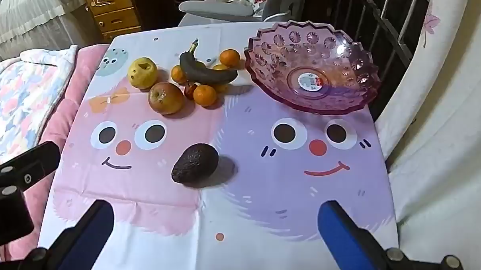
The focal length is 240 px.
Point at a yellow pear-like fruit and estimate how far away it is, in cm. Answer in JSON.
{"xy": [142, 72], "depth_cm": 49.5}
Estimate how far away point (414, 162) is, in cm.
26.3
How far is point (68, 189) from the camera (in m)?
0.42
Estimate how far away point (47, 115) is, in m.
0.71
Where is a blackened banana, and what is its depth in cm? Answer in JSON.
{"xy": [207, 72], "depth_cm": 45.8}
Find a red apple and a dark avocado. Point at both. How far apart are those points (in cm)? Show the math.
Red apple: at (166, 98), depth ~ 44.6 cm
Dark avocado: at (194, 163), depth ~ 36.5 cm
Gap in the image plane ~ 12.6 cm
Depth gap = 44.6 - 36.5 = 8.1 cm
Distance = sqrt(gap in the image plane**2 + depth gap**2) = sqrt(12.6**2 + 8.1**2) = 15.0 cm
